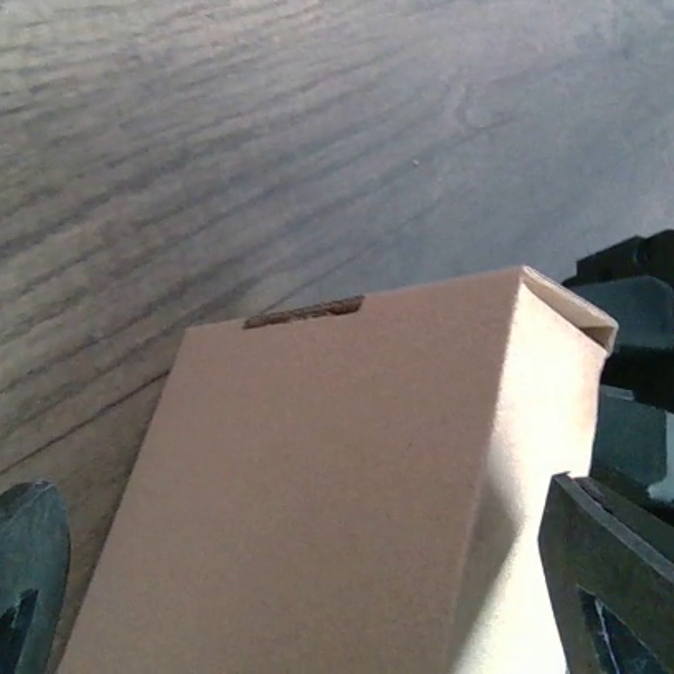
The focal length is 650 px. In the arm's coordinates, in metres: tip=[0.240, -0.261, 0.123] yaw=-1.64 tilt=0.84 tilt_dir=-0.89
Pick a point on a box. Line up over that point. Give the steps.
Box: at (332, 504)
Where the gripper would land: (49, 439)
Offset right in the image: about 0.021 m
Offset up in the image: about -0.004 m
Image right, in the arm's axes = (cos(yaw), sin(yaw)) = (cos(-1.64), sin(-1.64)) = (-0.069, -0.998)
Image up, in the arm's axes = (-sin(yaw), cos(yaw)) = (0.998, -0.069)
Move = offset right * image right + offset up * image up = 0.021 * (-0.069, -0.998) + (-0.004) * (0.998, -0.069) = (-0.005, -0.021) m
Target = tip + move = (0.240, -0.261) + (-0.005, -0.021) = (0.235, -0.282) m
Distance to move = sqrt((-0.005)^2 + (-0.021)^2) = 0.022 m
Lined up before moving (within 0.02 m)? 0.022 >= 0.02, so no
